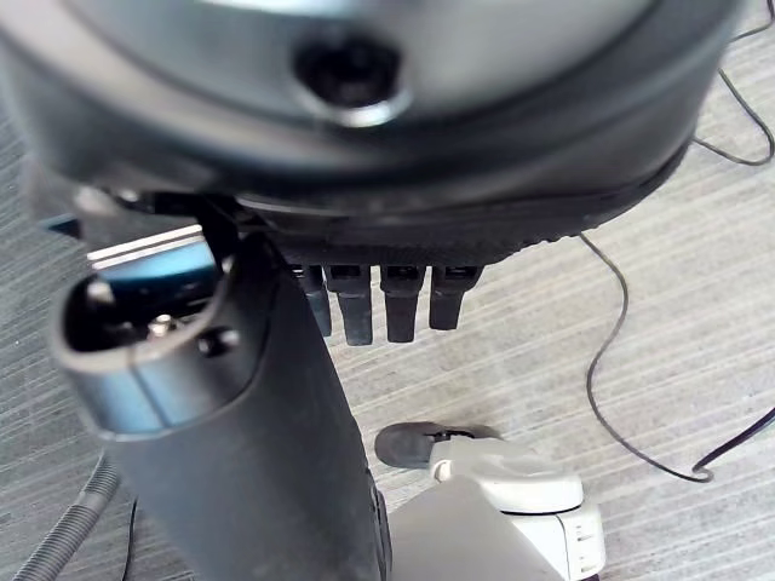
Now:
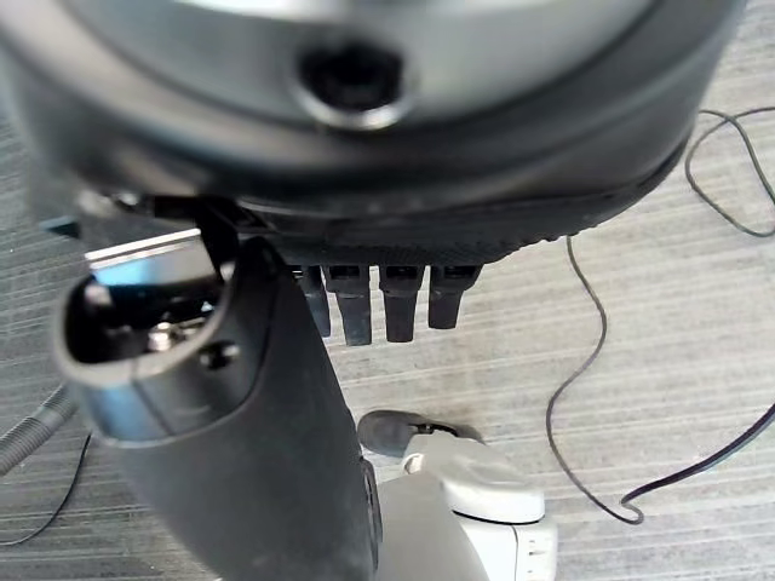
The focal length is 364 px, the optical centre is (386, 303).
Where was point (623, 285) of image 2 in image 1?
[633, 242]
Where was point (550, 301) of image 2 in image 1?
[563, 275]
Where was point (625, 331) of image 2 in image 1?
[645, 287]
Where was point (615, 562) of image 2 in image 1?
[689, 521]
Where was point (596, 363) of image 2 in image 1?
[625, 327]
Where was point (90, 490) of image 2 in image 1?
[145, 564]
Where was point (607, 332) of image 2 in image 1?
[628, 293]
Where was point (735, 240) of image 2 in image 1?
[733, 173]
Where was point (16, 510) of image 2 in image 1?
out of view
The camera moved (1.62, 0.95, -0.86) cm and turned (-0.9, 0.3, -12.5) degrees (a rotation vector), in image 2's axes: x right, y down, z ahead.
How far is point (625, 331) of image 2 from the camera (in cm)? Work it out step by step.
Match in image 1: (645, 287)
Lens distortion: small
Corrected for the turn = (645, 287) rotated by (0.9, -0.3, 12.5) degrees = (640, 337)
Shift in x = 640 - 625 = 15 px
Pixels from centre = 640 - 386 = 254 px
Depth = (focal length × move right - pixels from centre × move ahead) / shift = (364 × 1.62 - 254 × (-0.86)) / 15 = (589.68 - (-218.44)) / 15 = 808.12 / 15 = 53.9 cm
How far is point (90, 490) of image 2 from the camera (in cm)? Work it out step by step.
Match in image 1: (145, 564)
Lens distortion: small
Corrected for the turn = (145, 564) rotated by (0.9, -0.3, 12.5) degrees = (95, 499)
Shift in y = 499 - 490 = 9 px, too small to triangulate
Depth ≈ 59.6 cm
